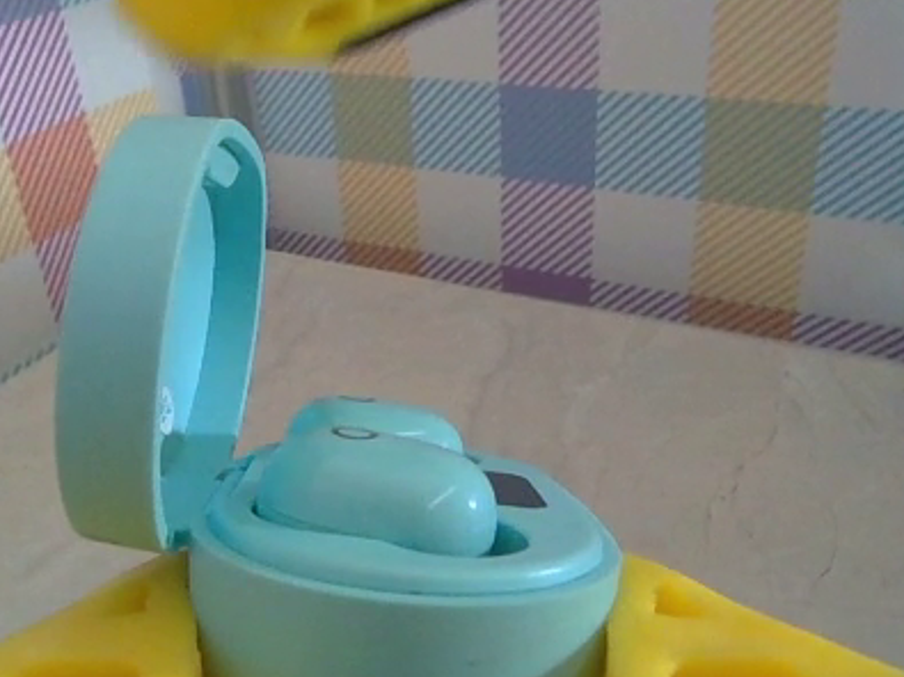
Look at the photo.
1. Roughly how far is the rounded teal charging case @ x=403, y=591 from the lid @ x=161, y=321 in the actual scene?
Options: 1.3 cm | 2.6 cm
2.6 cm
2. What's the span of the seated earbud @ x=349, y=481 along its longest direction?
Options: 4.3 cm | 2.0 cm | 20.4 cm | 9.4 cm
2.0 cm
